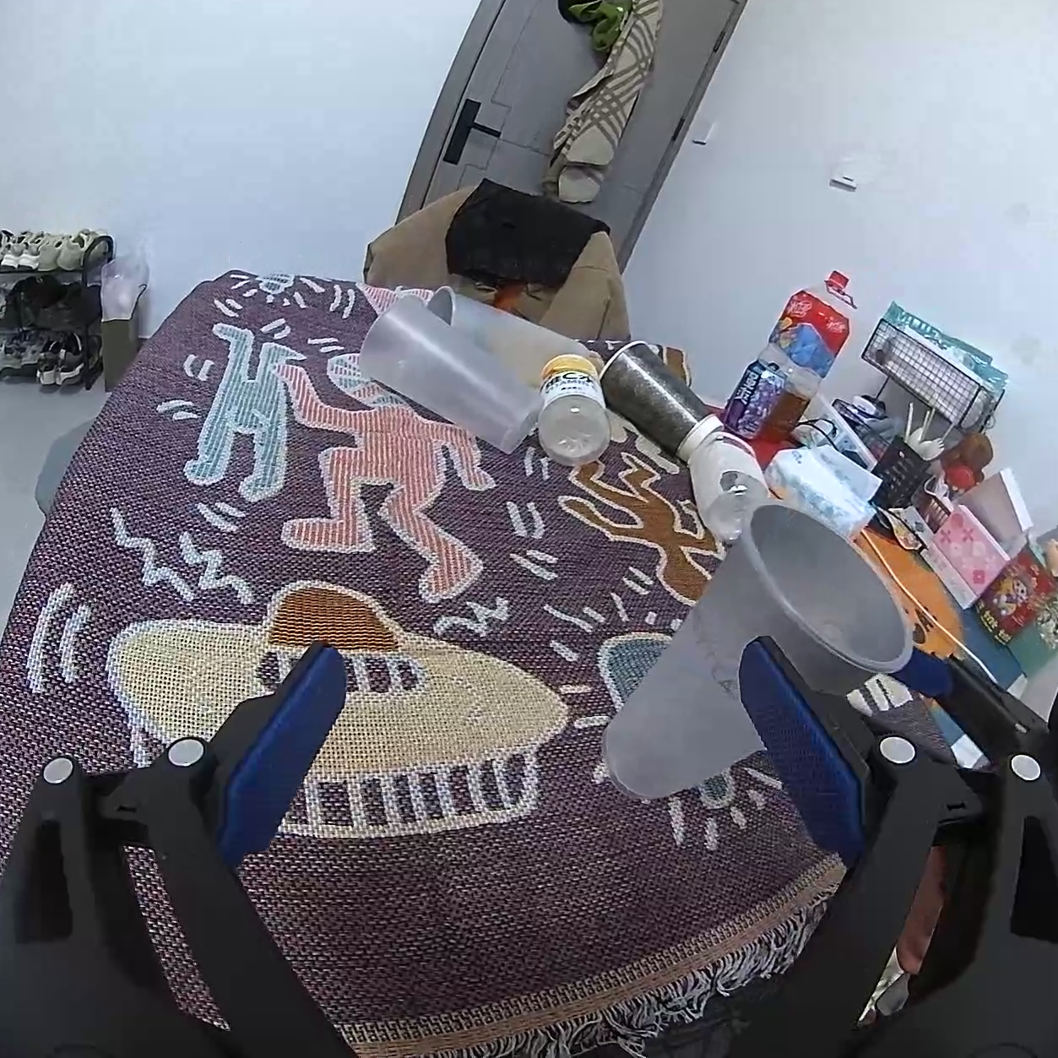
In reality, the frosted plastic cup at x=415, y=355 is 6.9 cm wide.
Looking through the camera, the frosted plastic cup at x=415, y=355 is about 42.2 cm away.
